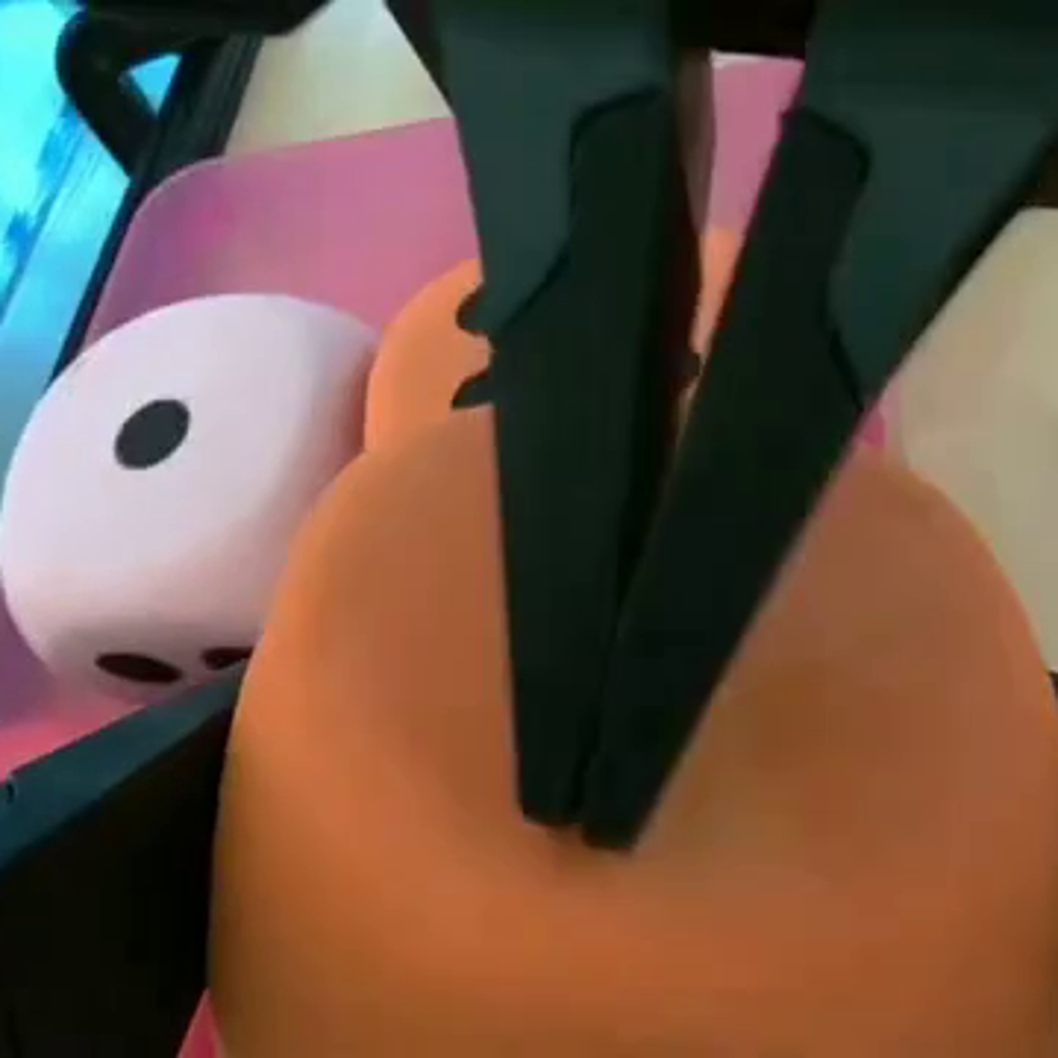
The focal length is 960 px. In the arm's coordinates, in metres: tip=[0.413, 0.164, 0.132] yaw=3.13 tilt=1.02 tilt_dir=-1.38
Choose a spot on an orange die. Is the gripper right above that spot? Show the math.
Orange die: at (468, 768)
Going straight down, the gripper lands at: (618, 703)
Gap right in the picture ≈ -0.006 m
Gap up in the picture ≈ -0.019 m
Picture right, in the arm's axes = (cos(yaw), sin(yaw)) = (cos(3.13), sin(3.13)) = (-1.000, 0.012)
Picture up, in the arm's axes = (-sin(yaw), cos(yaw)) = (-0.012, -1.000)
Move = gap right · picture right + gap up · picture up = -0.006 · (-1.000, 0.012) + (-0.019) · (-0.012, -1.000) = (0.006, 0.019) m
Goal = tip + move = (0.413, 0.164) + (0.006, 0.019) = (0.419, 0.183) m
Length of the move = √(0.006² + 0.019²) = 0.01992 m
Lined up (within 0.02 m)? 0.01992 < 0.02, so yes
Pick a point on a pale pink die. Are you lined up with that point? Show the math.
Pale pink die: at (157, 483)
Going straight down, the gripper lands at: (618, 703)
Gap right in the picture ≈ -0.092 m
Gap up in the picture ≈ 0.068 m
Picture right, in the arm's axes = (cos(yaw), sin(yaw)) = (cos(3.13), sin(3.13)) = (-1.000, 0.012)
Picture up, in the arm's axes = (-sin(yaw), cos(yaw)) = (-0.012, -1.000)
Move = gap right · picture right + gap up · picture up = -0.092 · (-1.000, 0.012) + 0.068 · (-0.012, -1.000) = (0.091, -0.069) m
Goal = tip + move = (0.413, 0.164) + (0.091, -0.069) = (0.504, 0.095) m
Length of the move = √(0.091² + (-0.069)²) = 0.114 m
Lined up (within 0.02 m)? 0.114 ≥ 0.02, so no
